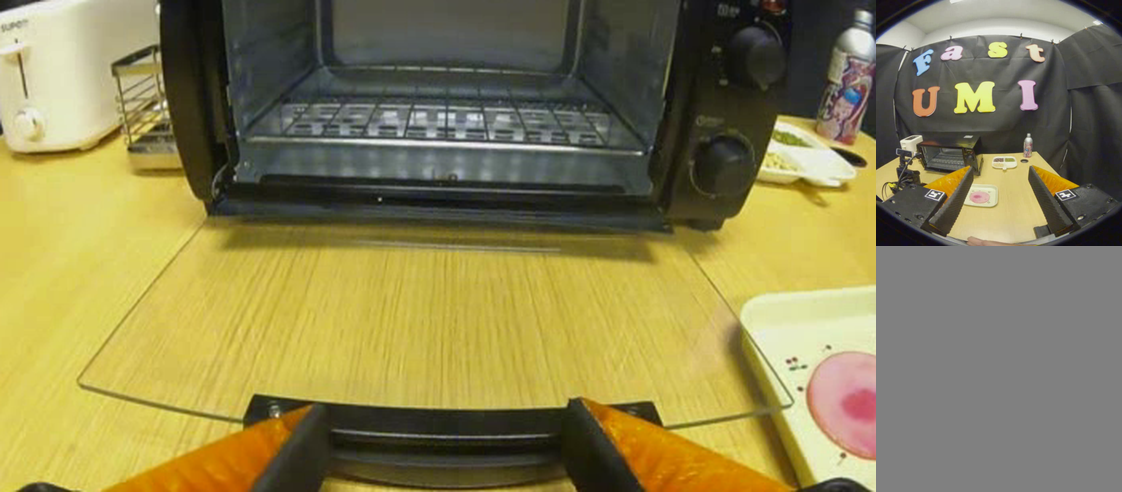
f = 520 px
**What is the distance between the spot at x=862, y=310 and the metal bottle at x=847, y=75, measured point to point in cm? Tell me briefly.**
Around 37.1 centimetres, point to point.

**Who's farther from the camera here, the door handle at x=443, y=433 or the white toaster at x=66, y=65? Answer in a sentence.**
The white toaster sits farther back.

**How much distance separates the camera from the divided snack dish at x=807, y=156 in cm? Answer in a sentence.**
The camera is 36.6 centimetres from the divided snack dish at x=807, y=156.

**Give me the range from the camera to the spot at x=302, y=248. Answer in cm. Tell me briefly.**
Around 27.9 centimetres.

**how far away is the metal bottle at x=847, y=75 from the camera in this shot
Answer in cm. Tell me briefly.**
Roughly 39.7 centimetres.

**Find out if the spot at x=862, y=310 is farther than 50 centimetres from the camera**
Nope.

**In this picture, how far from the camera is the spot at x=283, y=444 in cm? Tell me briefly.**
Depth: 12.3 centimetres.

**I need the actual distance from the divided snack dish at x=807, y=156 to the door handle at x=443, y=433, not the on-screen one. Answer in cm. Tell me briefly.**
About 42.2 centimetres apart.

